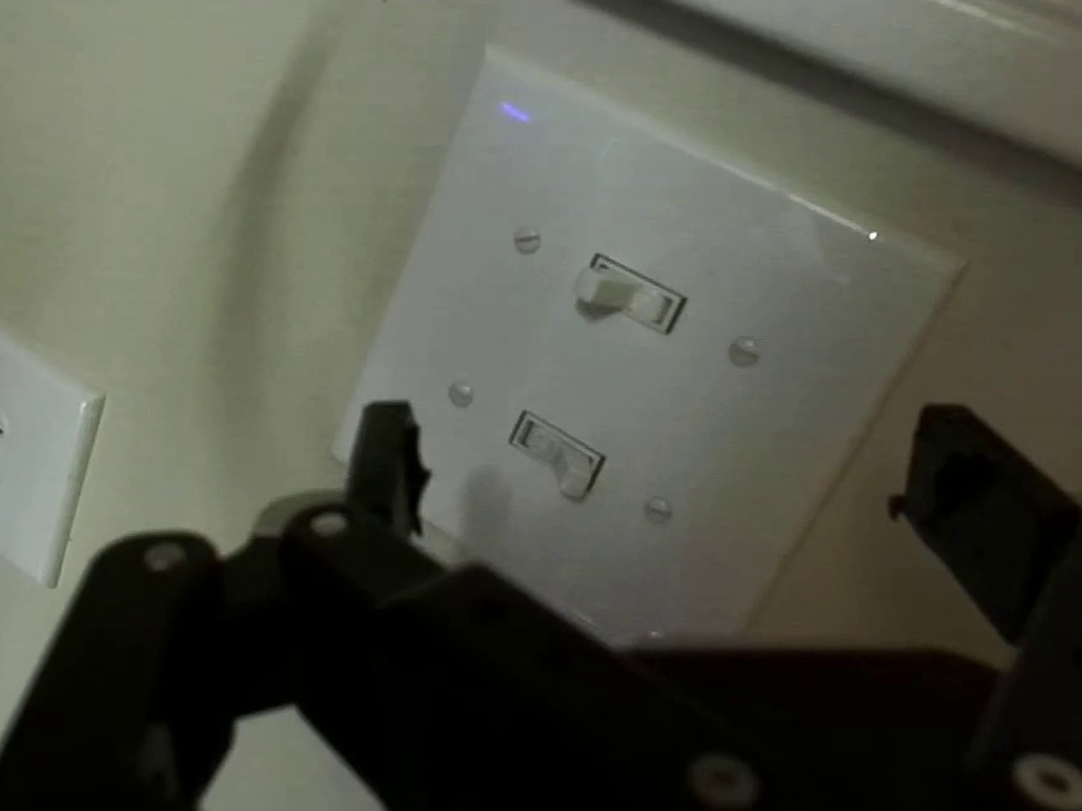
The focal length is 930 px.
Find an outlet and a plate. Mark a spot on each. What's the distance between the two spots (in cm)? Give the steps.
Outlet: at (23, 433), depth ≈ 31.8 cm
Plate: at (653, 379), depth ≈ 22.7 cm
Difference in the image plane ≈ 20.2 cm
Depth difference = 31.8 - 22.7 = 9.1 cm
Distance = sqrt(difference in the image plane^2 + depth difference^2) = sqrt(20.2^2 + 9.1^2) = 22.2 cm
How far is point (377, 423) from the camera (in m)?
0.145
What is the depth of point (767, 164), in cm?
21.0
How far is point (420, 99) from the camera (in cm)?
24.1
